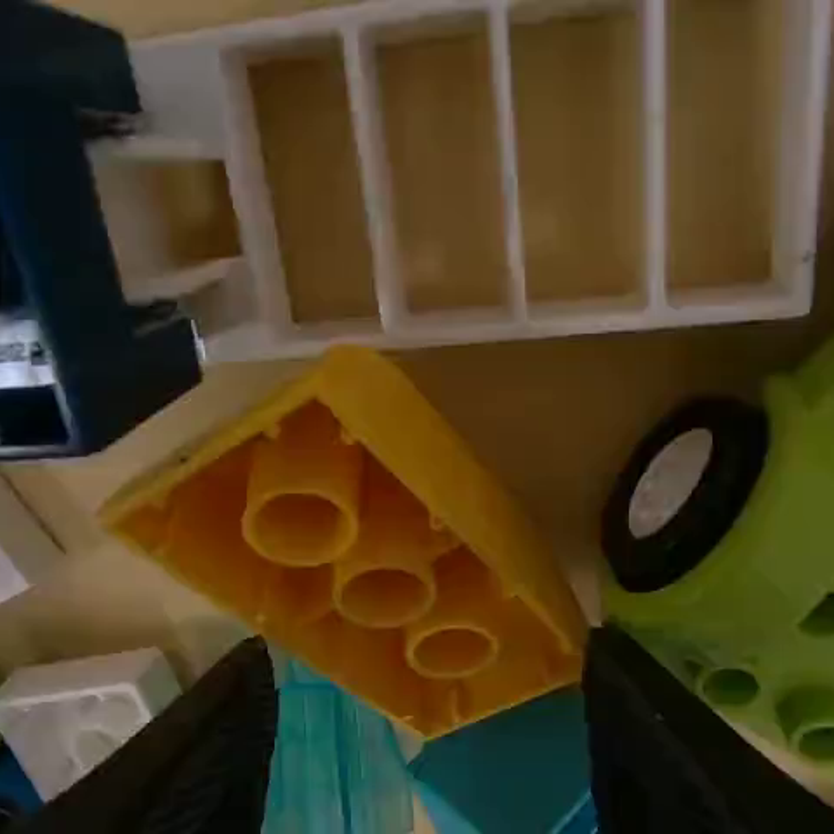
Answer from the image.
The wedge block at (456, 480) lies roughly 3.0 cm from the fingertips.
